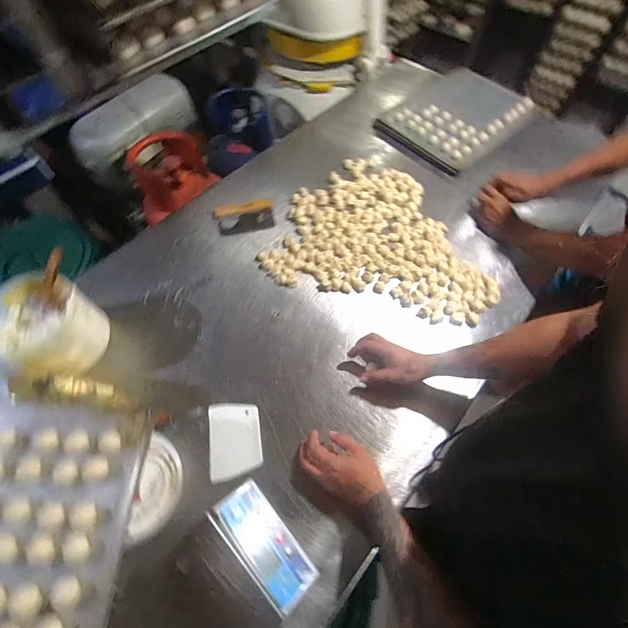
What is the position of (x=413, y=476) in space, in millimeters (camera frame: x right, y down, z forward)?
(179, 291, 589)

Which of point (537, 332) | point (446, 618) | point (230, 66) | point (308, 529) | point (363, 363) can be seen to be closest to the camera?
point (446, 618)

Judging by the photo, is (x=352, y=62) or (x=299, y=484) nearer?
(x=299, y=484)

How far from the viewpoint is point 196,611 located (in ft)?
1.503

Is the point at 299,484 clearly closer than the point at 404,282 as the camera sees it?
Yes

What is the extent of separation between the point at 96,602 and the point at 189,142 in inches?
45.01

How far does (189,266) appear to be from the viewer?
814 millimetres

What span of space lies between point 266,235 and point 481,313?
549mm

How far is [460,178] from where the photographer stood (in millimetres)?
934

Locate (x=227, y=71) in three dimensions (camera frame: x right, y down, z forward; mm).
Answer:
(-379, -1058, 1439)

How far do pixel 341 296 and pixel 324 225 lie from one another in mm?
209

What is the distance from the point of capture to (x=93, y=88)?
1.392 feet

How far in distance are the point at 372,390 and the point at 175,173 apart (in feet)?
3.000

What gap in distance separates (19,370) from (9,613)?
12.66 inches

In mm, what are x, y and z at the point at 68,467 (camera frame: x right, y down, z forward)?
(-311, 195, 418)

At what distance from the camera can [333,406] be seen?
64.8 centimetres

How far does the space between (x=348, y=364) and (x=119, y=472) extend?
17.01 inches

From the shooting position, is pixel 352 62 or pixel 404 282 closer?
pixel 404 282

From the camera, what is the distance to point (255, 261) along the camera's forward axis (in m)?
0.808

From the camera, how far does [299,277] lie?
2.564 ft

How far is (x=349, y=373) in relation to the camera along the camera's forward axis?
0.684 m

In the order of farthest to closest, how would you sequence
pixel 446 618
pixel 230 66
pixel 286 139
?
1. pixel 230 66
2. pixel 286 139
3. pixel 446 618

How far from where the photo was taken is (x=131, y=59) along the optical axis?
411mm
